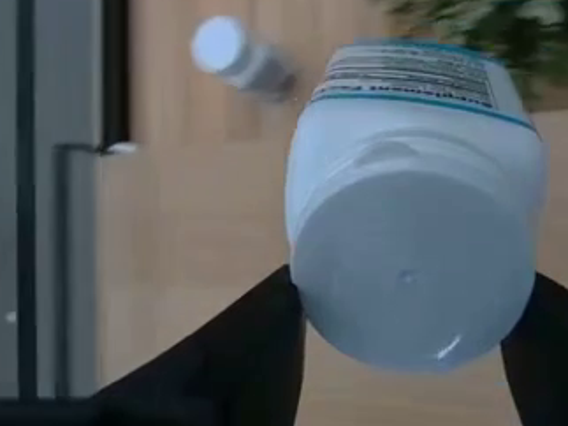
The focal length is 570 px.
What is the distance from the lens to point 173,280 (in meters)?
0.341

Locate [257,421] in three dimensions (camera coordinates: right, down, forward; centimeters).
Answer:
(-0.3, 2.6, 7.3)

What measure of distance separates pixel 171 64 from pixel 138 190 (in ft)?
0.668

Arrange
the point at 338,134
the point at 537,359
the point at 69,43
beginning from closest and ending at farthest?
the point at 537,359 < the point at 338,134 < the point at 69,43

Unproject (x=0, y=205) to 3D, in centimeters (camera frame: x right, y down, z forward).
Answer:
(-78.8, -2.4, 170.8)

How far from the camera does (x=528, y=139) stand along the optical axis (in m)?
0.104

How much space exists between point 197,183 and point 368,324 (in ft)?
0.826

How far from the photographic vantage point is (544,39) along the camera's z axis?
0.242 metres

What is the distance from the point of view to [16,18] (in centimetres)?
172.7

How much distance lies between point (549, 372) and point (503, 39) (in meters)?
0.214

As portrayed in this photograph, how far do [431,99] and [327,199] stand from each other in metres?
0.035

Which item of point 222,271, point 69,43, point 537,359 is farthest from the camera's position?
point 69,43

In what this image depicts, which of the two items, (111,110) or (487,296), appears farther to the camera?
(111,110)

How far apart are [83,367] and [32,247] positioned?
1.412 metres

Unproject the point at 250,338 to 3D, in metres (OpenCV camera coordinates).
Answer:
(-0.004, 0.016, 0.075)

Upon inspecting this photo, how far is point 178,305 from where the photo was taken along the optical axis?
33.8cm

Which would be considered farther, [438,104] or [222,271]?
[222,271]

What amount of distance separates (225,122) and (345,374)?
10.51 inches

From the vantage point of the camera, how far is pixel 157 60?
1.720 feet

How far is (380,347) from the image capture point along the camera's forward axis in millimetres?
96

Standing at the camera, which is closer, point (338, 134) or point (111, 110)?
point (338, 134)

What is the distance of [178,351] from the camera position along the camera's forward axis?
0.240 ft

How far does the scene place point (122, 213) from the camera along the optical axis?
0.357 meters
